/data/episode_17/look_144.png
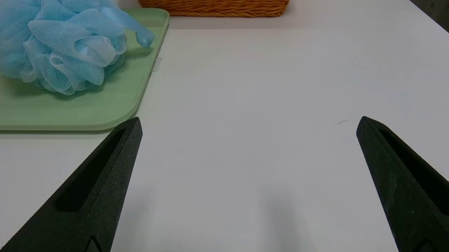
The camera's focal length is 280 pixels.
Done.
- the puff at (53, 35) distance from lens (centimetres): 24.8
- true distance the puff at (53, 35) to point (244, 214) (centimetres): 22.3
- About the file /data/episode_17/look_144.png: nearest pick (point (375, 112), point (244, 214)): point (244, 214)
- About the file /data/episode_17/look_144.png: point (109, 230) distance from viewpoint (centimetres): 8.5
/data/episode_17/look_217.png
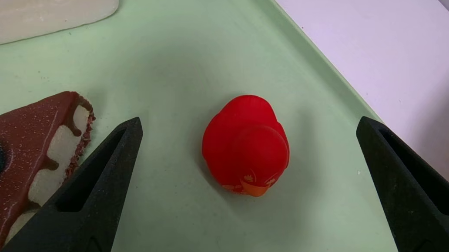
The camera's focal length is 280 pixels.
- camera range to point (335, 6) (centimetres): 22.5
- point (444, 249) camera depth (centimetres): 6.6
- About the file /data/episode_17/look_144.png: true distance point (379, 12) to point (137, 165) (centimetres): 44.4
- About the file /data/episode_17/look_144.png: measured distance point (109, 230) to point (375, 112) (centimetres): 27.1
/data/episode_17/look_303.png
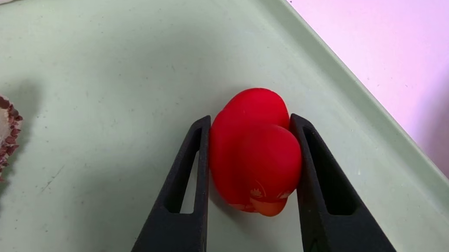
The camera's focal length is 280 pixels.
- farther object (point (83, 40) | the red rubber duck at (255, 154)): point (83, 40)
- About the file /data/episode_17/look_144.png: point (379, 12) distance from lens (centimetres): 45.4
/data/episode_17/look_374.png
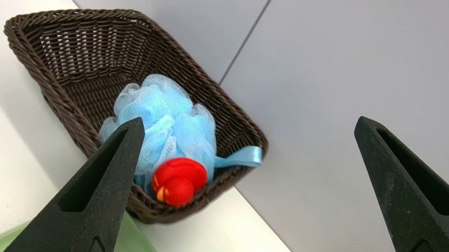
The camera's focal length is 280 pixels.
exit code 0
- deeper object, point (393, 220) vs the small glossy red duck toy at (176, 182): small glossy red duck toy at (176, 182)
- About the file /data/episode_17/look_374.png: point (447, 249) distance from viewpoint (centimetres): 6.4
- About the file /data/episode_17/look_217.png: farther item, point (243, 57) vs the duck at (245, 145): point (243, 57)
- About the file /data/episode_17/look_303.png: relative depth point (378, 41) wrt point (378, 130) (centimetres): 2.9
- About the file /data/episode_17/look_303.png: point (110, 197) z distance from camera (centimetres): 11.5
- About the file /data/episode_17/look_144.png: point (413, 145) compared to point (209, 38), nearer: point (413, 145)
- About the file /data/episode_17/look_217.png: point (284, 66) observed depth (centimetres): 18.8
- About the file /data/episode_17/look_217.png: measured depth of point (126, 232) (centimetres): 13.2
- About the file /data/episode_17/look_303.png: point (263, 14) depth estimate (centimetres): 16.3
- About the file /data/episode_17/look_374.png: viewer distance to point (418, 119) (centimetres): 25.7
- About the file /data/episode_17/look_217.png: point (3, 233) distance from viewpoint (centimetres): 8.5
